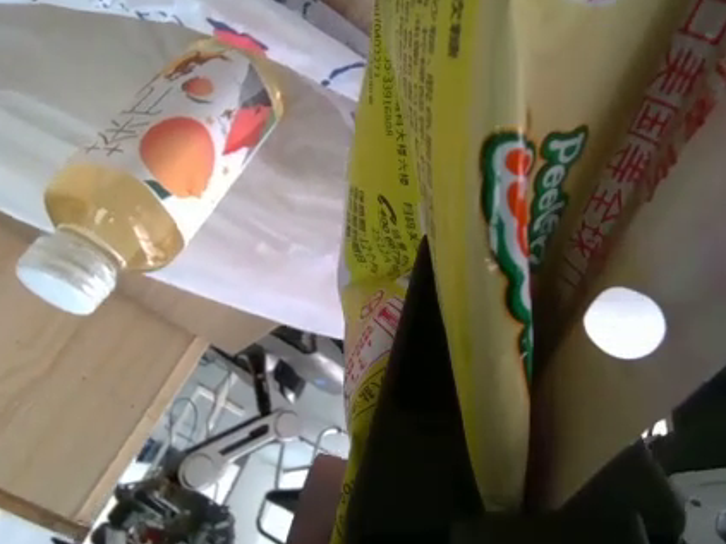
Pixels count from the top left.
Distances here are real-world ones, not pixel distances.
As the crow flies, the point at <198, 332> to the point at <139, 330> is 7.0 cm.
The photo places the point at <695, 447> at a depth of 40.1 cm.
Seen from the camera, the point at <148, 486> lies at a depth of 172.1 cm.
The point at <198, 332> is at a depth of 74.9 cm.
